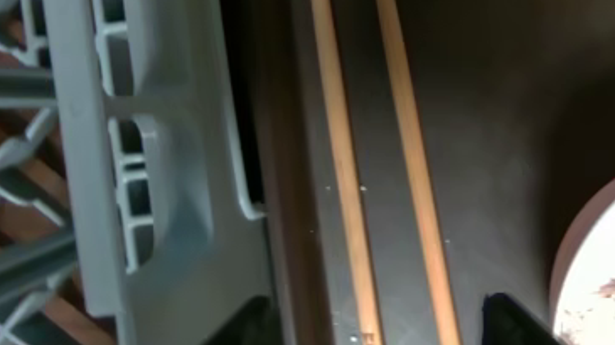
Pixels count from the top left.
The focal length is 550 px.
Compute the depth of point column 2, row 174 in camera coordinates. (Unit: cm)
It's 20.0 cm away.
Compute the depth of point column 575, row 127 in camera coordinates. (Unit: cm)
It's 18.3 cm away.
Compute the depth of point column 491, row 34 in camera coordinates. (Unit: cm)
It's 18.4 cm away.
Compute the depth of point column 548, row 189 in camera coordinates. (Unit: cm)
It's 18.7 cm away.
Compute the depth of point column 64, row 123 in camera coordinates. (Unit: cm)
It's 10.8 cm away.
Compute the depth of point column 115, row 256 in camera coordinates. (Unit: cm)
It's 11.0 cm away.
